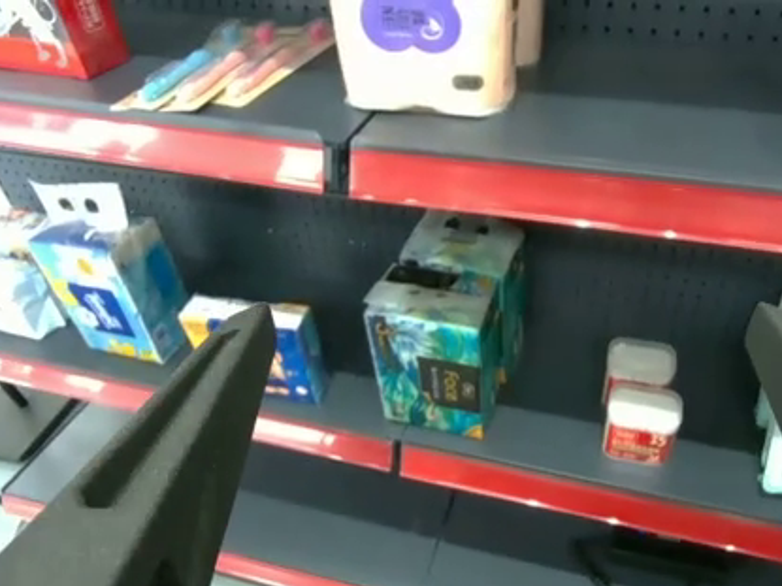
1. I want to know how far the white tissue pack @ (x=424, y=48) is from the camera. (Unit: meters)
Approx. 0.506 meters.
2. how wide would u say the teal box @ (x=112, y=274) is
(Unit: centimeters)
Approx. 15.7 centimeters.
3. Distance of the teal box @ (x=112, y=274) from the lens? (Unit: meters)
Approx. 0.753 meters.
